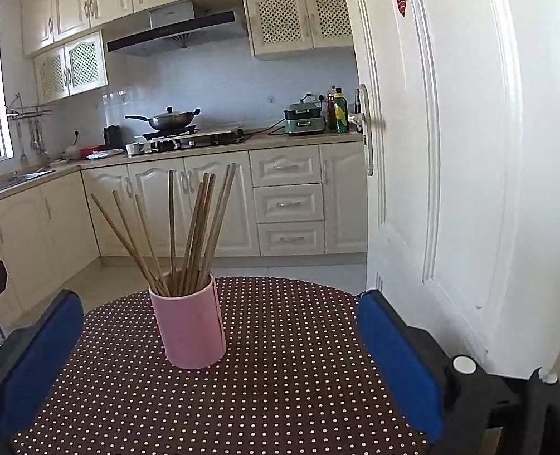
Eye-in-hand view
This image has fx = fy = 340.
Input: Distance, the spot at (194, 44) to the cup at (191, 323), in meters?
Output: around 2.287 meters
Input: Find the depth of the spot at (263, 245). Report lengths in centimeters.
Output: around 211.9 centimeters
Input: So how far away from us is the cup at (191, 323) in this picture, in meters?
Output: around 0.374 meters
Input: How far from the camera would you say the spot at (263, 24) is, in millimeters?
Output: around 1855 millimeters
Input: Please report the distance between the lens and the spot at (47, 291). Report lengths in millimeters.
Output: around 1700 millimeters
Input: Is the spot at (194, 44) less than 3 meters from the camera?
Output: yes
